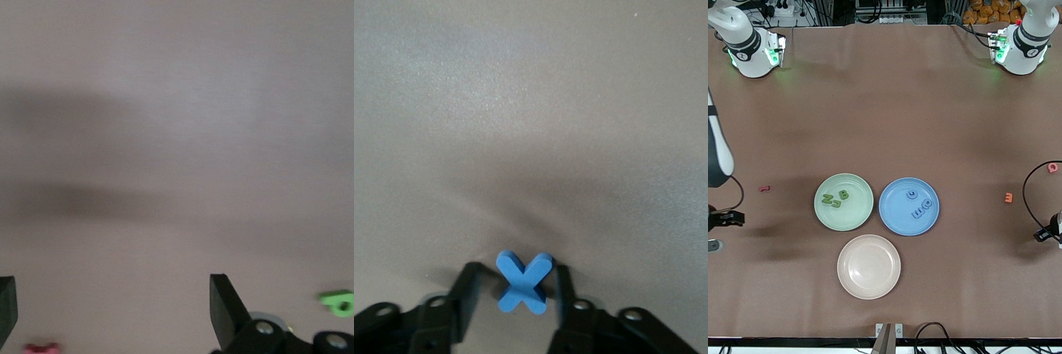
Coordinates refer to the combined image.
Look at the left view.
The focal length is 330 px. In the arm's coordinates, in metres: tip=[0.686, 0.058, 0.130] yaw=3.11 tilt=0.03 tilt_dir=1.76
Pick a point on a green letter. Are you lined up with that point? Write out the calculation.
Green letter: pixel (340, 301)
Spot straight below the gripper: (120, 205)
Gap right in the picture ≈ 0.210 m
Gap up in the picture ≈ -0.101 m
Picture right, in the arm's axes = (cos(yaw), sin(yaw)) = (cos(3.11), sin(3.11)) = (-1.000, 0.032)
Picture up, in the arm's axes = (-sin(yaw), cos(yaw)) = (-0.032, -1.000)
Move = gap right · picture right + gap up · picture up = 0.210 · (-1.000, 0.032) + (-0.101) · (-0.032, -1.000) = (-0.207, 0.108) m
Goal = tip + move = (0.686, 0.058) + (-0.207, 0.108) = (0.479, 0.166) m
Length of the move = √((-0.207)² + 0.108²) = 0.233 m
Lined up (within 0.02 m)? 0.233 ≥ 0.02, so no
